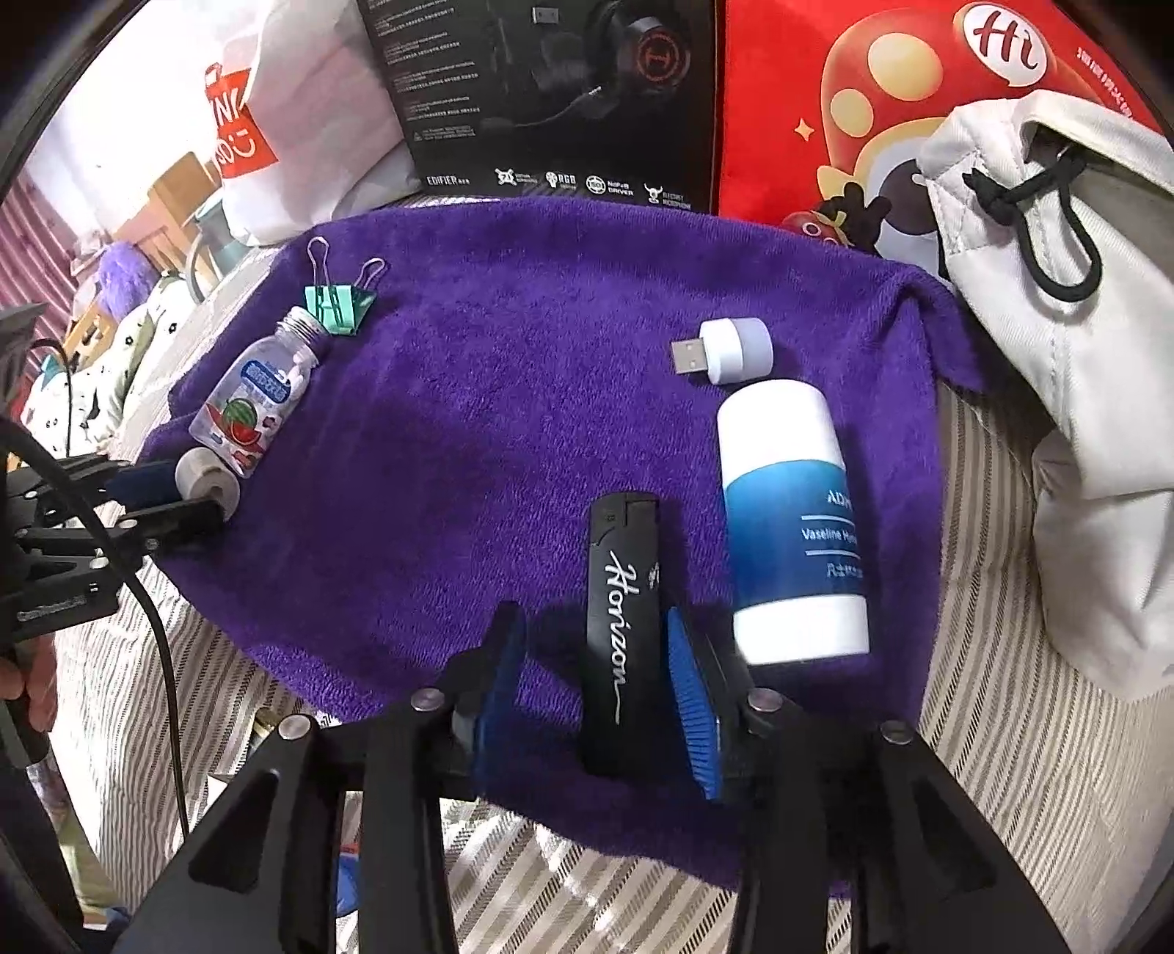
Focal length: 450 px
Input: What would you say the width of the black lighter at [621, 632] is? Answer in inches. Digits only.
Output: 0.8
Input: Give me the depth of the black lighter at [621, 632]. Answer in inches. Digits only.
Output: 4.5
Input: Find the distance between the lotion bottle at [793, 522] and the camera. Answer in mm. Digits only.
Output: 98
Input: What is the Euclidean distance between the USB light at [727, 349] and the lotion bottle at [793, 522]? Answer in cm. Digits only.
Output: 6.8
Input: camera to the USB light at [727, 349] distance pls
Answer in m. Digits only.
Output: 0.139
